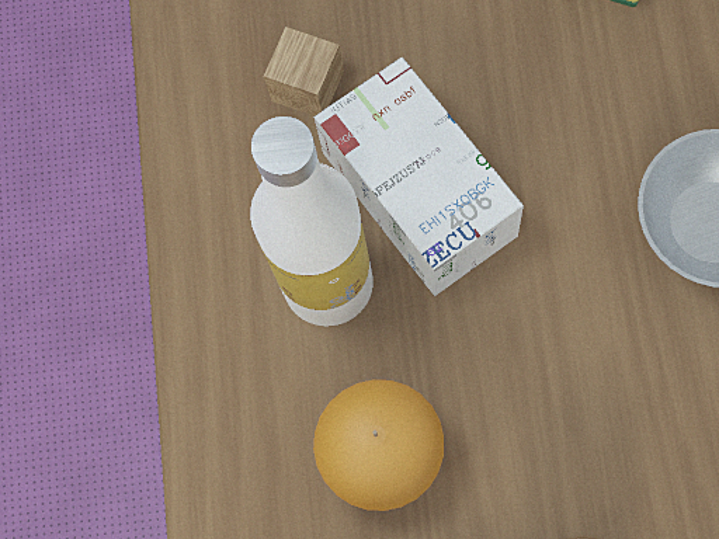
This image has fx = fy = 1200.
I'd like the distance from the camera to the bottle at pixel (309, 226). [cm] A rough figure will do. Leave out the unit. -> 64
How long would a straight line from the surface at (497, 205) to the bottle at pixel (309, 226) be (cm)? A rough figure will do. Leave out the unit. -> 16
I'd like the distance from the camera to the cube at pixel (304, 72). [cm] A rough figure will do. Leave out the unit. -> 81
